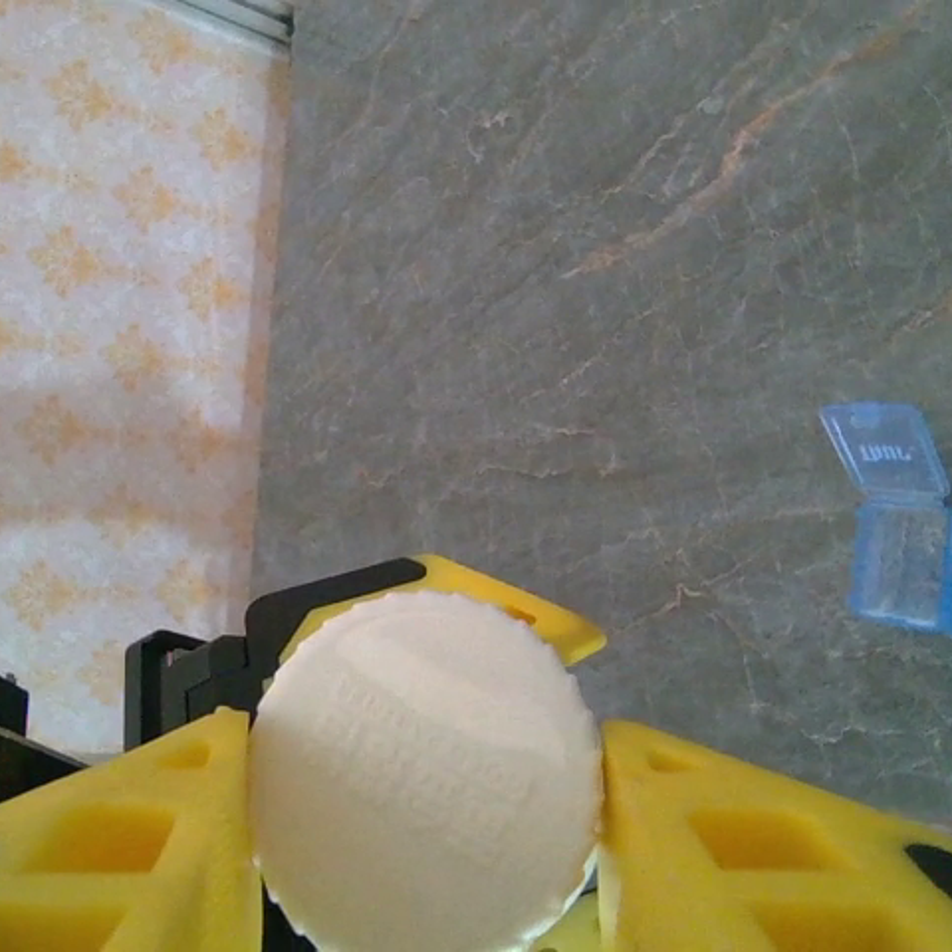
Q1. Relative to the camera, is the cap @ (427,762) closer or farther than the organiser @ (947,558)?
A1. closer

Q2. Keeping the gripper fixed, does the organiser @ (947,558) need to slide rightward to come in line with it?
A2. Nope.

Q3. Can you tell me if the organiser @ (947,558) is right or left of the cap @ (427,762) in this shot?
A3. right

